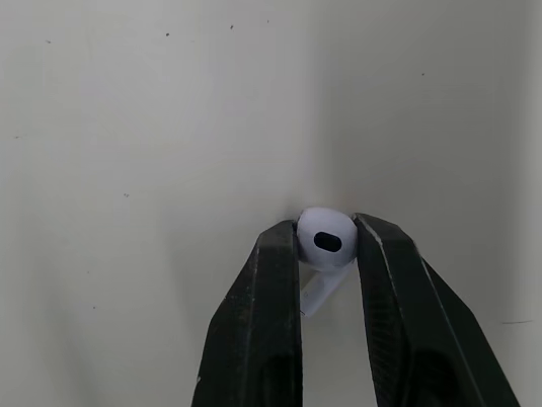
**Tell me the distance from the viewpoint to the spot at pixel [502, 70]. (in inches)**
3.6

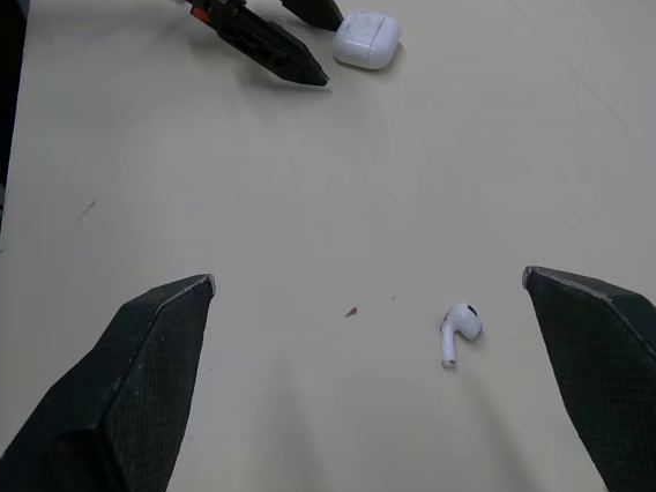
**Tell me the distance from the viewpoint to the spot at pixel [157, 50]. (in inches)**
12.6

